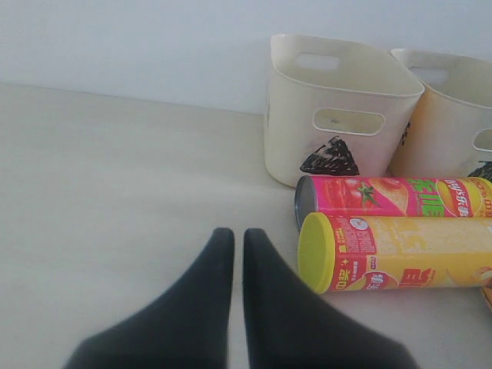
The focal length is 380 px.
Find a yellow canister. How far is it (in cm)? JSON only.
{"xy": [347, 253], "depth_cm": 30.5}
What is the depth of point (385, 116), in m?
0.42
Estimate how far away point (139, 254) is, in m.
0.36
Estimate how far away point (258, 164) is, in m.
0.52
